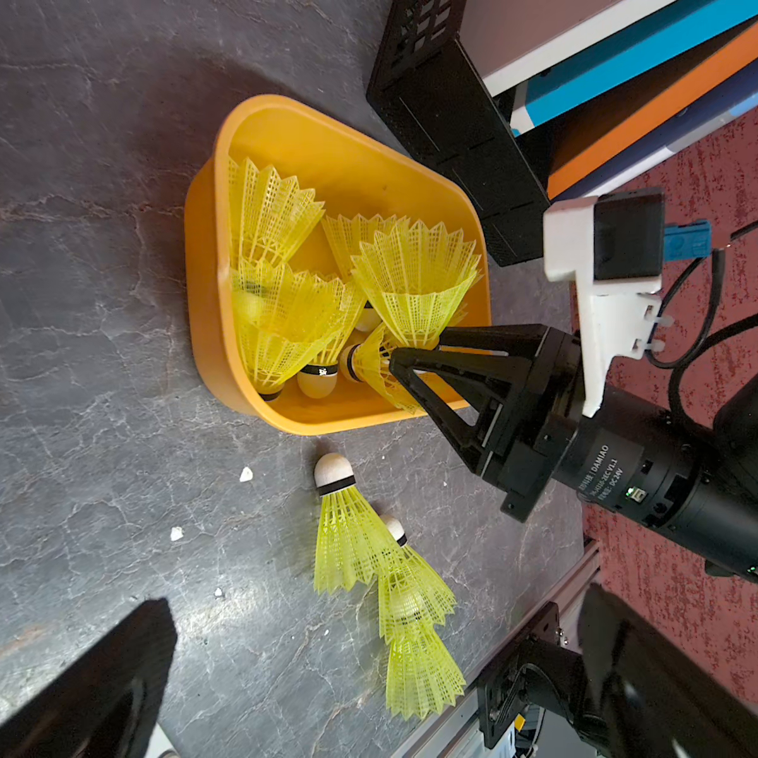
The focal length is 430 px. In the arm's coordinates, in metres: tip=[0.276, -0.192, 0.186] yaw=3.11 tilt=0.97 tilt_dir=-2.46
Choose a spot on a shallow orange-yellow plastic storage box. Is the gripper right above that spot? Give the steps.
Shallow orange-yellow plastic storage box: pixel (364, 180)
Where the gripper would land: (118, 510)
Error right in the picture ~ 0.129 m
Error up in the picture ~ 0.198 m
Picture right, in the arm's axes = (cos(yaw), sin(yaw)) = (cos(3.11), sin(3.11)) = (-1.000, 0.032)
Picture up, in the arm's axes = (-sin(yaw), cos(yaw)) = (-0.032, -1.000)
Move = error right * picture right + error up * picture up = 0.129 * (-1.000, 0.032) + 0.198 * (-0.032, -1.000) = (-0.135, -0.194) m
Target = tip + move = (0.276, -0.192) + (-0.135, -0.194) = (0.141, -0.386) m
Distance to move = sqrt((-0.135)**2 + (-0.194)**2) = 0.236 m
Lined up (within 0.02 m)? 0.236 >= 0.02, so no
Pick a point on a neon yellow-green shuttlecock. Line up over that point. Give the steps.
Neon yellow-green shuttlecock: pixel (276, 209)
Where the gripper would land: (118, 510)
Error right in the picture ~ 0.050 m
Error up in the picture ~ 0.147 m
Picture right, in the arm's axes = (cos(yaw), sin(yaw)) = (cos(3.11), sin(3.11)) = (-1.000, 0.032)
Picture up, in the arm's axes = (-sin(yaw), cos(yaw)) = (-0.032, -1.000)
Move = error right * picture right + error up * picture up = 0.050 * (-1.000, 0.032) + 0.147 * (-0.032, -1.000) = (-0.055, -0.145) m
Target = tip + move = (0.276, -0.192) + (-0.055, -0.145) = (0.221, -0.337) m
Distance to move = sqrt((-0.055)**2 + (-0.145)**2) = 0.155 m
Lined up before the move (within 0.02 m)? 0.155 >= 0.02, so no
